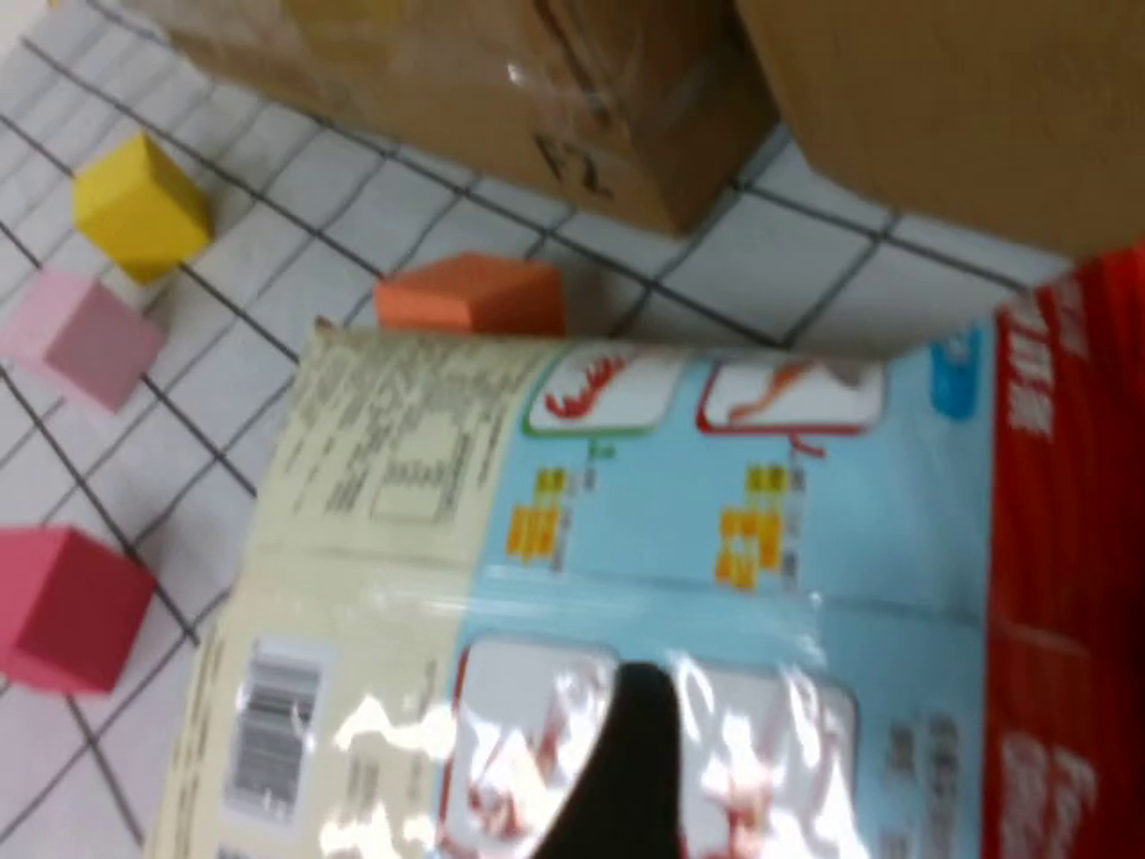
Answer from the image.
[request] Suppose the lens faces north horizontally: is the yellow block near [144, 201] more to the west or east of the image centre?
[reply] west
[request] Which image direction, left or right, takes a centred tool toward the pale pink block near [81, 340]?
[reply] left
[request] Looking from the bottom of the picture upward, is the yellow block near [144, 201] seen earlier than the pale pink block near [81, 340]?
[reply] no
